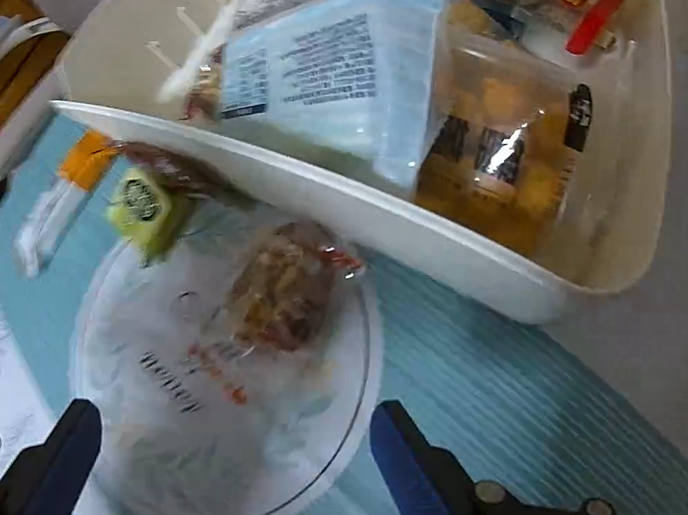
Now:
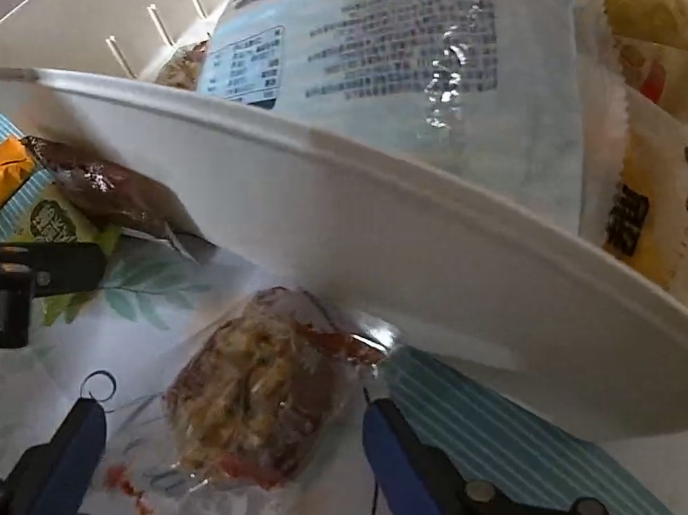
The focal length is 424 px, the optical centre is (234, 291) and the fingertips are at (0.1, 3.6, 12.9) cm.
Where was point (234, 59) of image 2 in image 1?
[240, 71]
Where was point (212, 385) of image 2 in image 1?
[251, 287]
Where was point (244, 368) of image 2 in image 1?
[270, 275]
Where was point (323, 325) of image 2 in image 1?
[325, 244]
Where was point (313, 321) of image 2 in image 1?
[318, 242]
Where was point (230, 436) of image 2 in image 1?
[263, 317]
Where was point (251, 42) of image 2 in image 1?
[249, 59]
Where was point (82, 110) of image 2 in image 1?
[145, 130]
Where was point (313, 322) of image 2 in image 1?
[318, 242]
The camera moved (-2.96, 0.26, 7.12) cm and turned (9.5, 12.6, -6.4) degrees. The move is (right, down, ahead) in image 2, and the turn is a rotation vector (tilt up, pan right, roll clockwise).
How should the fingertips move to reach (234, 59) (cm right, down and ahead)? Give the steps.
Match in image 1: (240, 71)
Lens distortion: noticeable, but triangulation still works here
Corrected for the turn = (240, 71) rotated by (-9.5, -12.6, 6.4) degrees = (168, 148)
Shift in y = 148 − 59 = 89 px
Pixels from centre = 148 − 291 = -143 px
Depth = (focal length × move down − pixels from centre × move ahead) / shift = (424 × 0.26 − (-143) × 7.12) / 89 = (110.24 − (-1018.16)) / 89 = 1128.4 / 89 = 12.7 cm
Right of the camera ≈ 0.0 cm
Down from the camera ≈ -7.8 cm
From the fingertips = (right, down, depth) − fingertips = (0.0, -7.8, 12.7) − (0.1, 3.6, 12.9) = (-0.1, -11.4, -0.2) cm
Would closing now pinch that exact spot? no
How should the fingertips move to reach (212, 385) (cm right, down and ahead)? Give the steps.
Match in image 1: (251, 287)
Lens distortion: small
Corrected for the turn = (251, 287) rotated by (-9.5, -12.6, 6.4) degrees = (153, 355)
Shift in x = 153 − 212 = -59 px
Pixels from centre = 153 − 234 = -81 px
Depth = (focal length × move right − pixels from centre × move ahead) / shift = (424 × (-2.96) − (-81) × 7.12) / (-59) = (-1255.04 − (-576.72)) / (-59) = -678.32 / (-59) = 11.5 cm
Right of the camera = (x − centre x) × depth / focal length = (212 − 234) × 11.5 / 424 = -0.6 cm
Down from the camera = (y − centre y) × depth / focal length = (385 − 291) × 11.5 / 424 = 2.5 cm
From the fingertips = (right, down, depth) − fingertips = (-0.6, 2.5, 11.5) − (0.1, 3.6, 12.9) = (-0.7, -1.1, -1.4) cm
Would closing now pinch that exact spot? maybe
